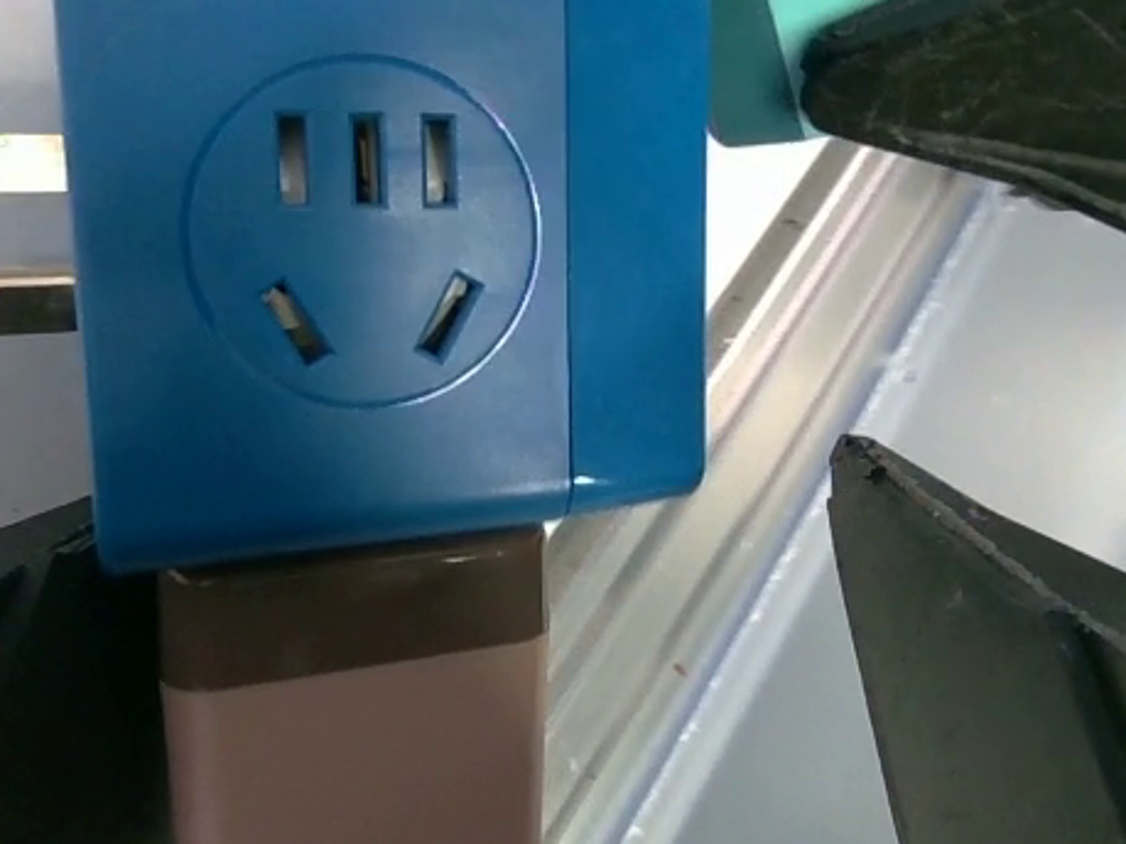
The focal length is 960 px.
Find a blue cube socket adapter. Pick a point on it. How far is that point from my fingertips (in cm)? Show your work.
Where the fingertips would meet: pixel (551, 449), depth ≈ 14.9 cm
Blue cube socket adapter: pixel (383, 145), depth ≈ 8.4 cm
Ahead = object depth - fingertip depth = 8.4 - 14.9 = -6.5 cm
Right of the fingertips ≈ -1.2 cm
Down from the fingertips ≈ -3.4 cm
Straight-line distance = √(ahead² + right² + down²) = √((-6.5)² + (-1.2)² + (-3.4)²) = 7.4 cm
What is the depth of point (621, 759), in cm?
23.5
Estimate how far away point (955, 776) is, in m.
0.098
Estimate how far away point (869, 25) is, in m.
0.106
